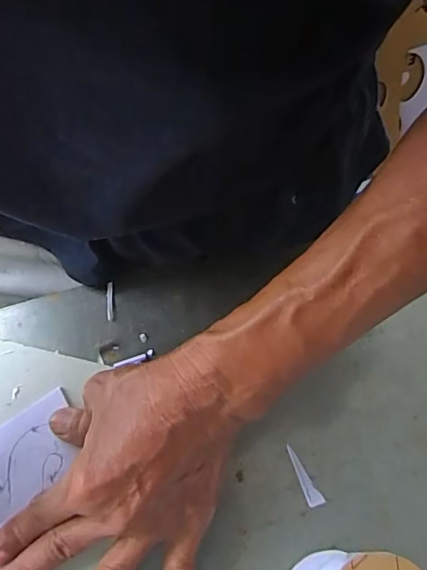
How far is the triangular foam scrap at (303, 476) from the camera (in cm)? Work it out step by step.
Opposite edges: (287, 444), (323, 505)
Actual size ≈ 4.7 cm
Size in the image = sqrt((323 - 287)^2 + (505 - 444)^2) = 71 px
Focal length ≈ 500 px
Depth = focal length * actual size / size in the image = 500 * 4.7 / 71 = 33.1 cm
